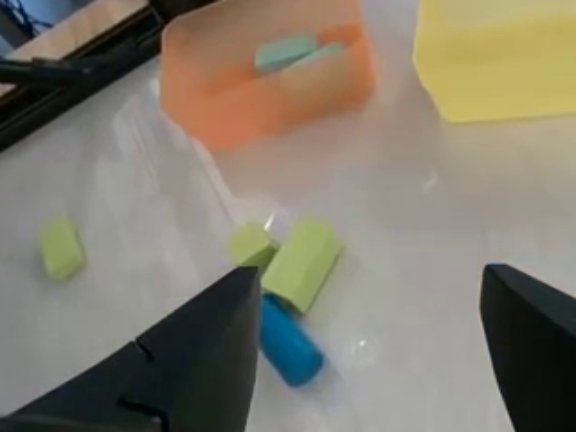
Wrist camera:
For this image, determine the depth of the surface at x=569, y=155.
Around 40.7 cm.

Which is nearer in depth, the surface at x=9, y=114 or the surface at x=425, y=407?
The surface at x=425, y=407 is in front.

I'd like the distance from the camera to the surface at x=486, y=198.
41.6 cm from the camera.

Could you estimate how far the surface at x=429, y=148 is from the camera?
Estimated at 45.9 cm.

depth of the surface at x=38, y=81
I'd say 63.9 cm.

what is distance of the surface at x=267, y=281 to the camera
That's 41.4 cm.

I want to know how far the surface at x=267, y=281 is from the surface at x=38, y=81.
approx 38.7 cm

